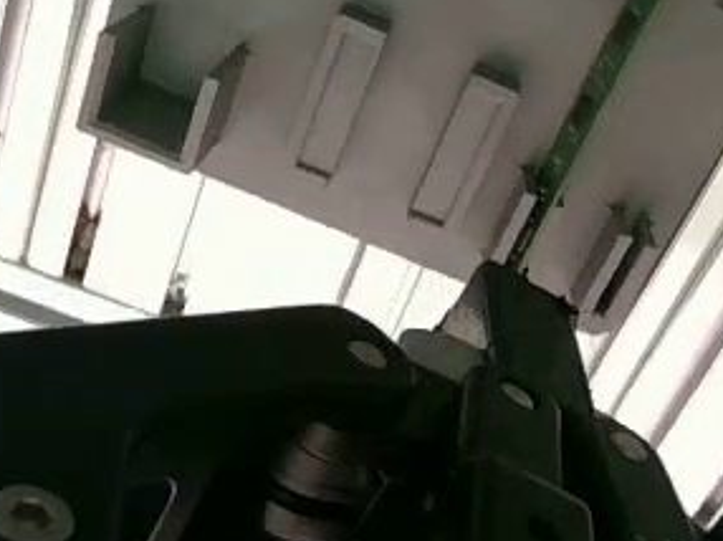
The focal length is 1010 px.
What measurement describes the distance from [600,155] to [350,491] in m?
0.258

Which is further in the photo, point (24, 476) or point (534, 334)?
point (534, 334)

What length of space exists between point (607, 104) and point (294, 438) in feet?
0.847

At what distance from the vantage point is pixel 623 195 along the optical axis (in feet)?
1.161

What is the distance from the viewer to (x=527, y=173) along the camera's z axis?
348 mm

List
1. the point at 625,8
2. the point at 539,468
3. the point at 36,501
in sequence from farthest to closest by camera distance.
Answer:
the point at 625,8, the point at 539,468, the point at 36,501

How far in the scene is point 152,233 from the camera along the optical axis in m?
0.390

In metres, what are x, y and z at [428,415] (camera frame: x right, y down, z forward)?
(0.008, 0.018, 0.121)

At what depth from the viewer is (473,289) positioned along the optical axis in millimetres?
166

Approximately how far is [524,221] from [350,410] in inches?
9.30

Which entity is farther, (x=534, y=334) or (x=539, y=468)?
(x=534, y=334)

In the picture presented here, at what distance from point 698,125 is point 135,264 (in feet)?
0.703

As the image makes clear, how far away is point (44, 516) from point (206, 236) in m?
0.315

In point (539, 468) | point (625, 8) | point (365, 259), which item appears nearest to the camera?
point (539, 468)

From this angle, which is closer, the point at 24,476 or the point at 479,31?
the point at 24,476

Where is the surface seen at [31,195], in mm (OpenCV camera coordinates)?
(-123, -27, 390)

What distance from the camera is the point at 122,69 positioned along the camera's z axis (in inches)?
13.29

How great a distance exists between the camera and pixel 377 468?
0.115 meters

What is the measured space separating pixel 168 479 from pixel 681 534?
5.9cm

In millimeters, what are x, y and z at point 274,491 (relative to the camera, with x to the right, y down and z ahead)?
(-10, 25, 112)

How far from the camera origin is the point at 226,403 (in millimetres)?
100

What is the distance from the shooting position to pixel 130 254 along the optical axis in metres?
0.394

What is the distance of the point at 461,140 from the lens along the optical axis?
34.3cm
